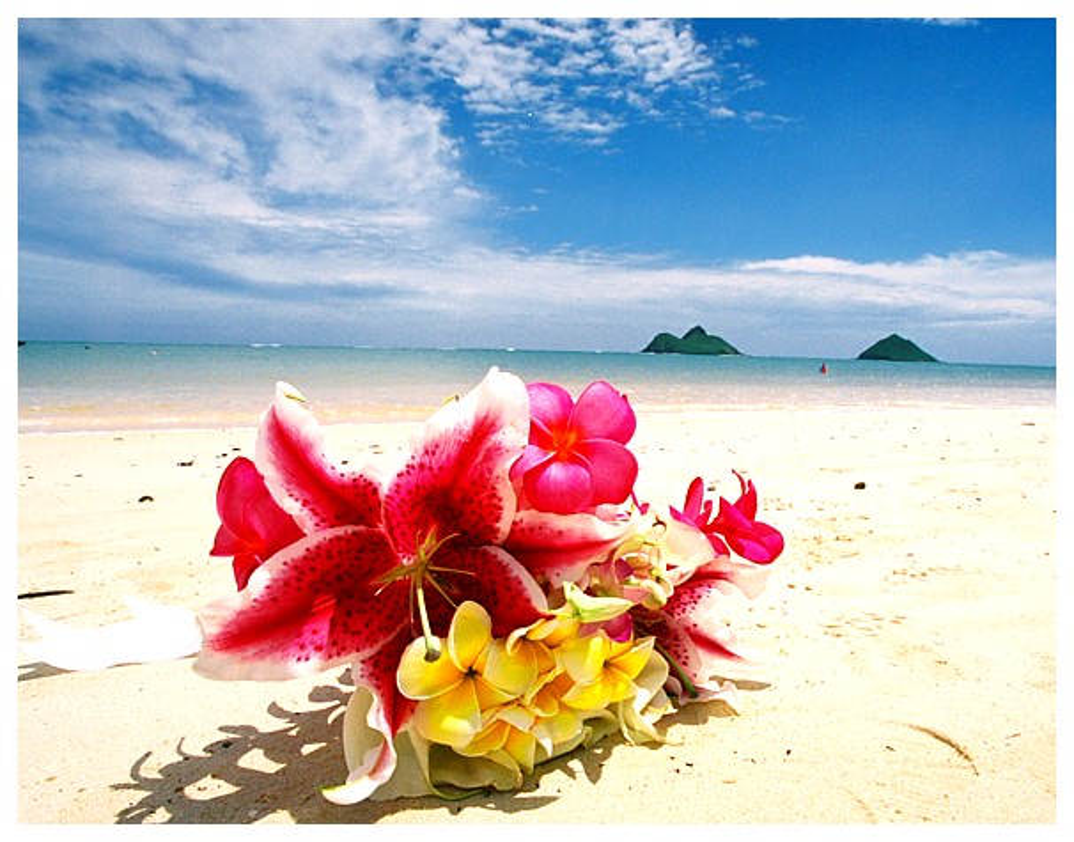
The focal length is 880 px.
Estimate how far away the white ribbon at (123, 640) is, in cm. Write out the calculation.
Edge pixels: (22, 646), (201, 625)
Physical span ≈ 9.5 cm
Span in pixels = √((201 - 22)² + (646 - 625)²) = 180 px
Depth = focal length · physical span / span in pixels = 880 · 9.5 / 180 = 46.4 cm
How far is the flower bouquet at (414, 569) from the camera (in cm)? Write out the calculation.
Edge pixels: (28, 621), (767, 573)
Physical span ≈ 32.9 cm
Span in pixels = √((767 - 28)² + (621 - 573)²) = 741 px
Depth = focal length · physical span / span in pixels = 880 · 32.9 / 741 = 39.1 cm
